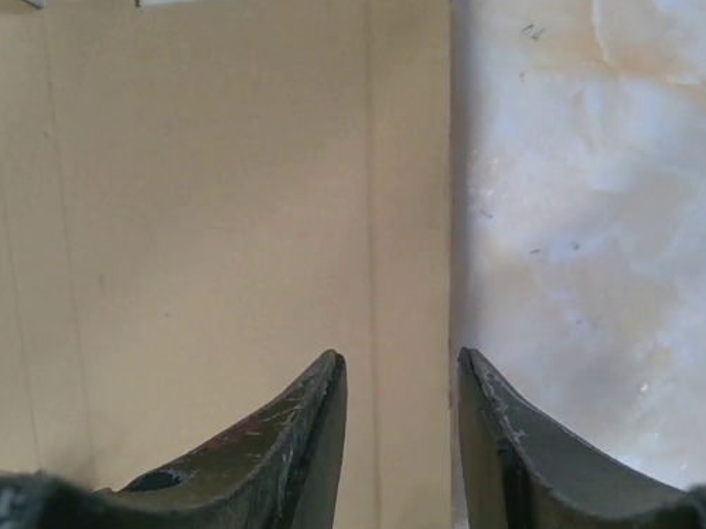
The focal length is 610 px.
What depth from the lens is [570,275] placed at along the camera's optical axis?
0.19 metres

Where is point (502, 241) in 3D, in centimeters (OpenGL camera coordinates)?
(4.8, 0.7, -19.3)

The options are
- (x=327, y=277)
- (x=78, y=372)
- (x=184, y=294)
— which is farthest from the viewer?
(x=78, y=372)

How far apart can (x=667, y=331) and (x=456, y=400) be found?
0.07m

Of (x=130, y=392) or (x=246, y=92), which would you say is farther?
(x=130, y=392)

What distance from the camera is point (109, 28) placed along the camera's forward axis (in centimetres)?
23.5

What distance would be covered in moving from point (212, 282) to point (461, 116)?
0.11 metres

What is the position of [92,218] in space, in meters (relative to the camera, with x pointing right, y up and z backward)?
(-0.101, 0.018, -0.252)

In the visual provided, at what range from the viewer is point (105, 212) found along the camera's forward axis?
0.25 meters

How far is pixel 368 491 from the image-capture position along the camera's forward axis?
0.23m

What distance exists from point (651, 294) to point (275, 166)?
5.20 inches

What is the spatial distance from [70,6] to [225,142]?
81 millimetres

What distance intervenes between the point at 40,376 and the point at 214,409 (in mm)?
86

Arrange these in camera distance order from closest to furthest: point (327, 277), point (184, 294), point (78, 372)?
1. point (327, 277)
2. point (184, 294)
3. point (78, 372)

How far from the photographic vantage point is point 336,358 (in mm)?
138

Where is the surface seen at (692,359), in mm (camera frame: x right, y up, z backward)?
(104, -29, -177)

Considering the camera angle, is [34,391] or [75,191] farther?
[34,391]

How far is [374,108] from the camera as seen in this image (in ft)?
0.66

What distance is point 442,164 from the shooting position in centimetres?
19.7

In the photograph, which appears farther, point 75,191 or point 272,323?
point 75,191

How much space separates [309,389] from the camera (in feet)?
0.37

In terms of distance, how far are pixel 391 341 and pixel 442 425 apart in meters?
0.03

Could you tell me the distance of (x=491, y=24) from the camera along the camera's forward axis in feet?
0.60
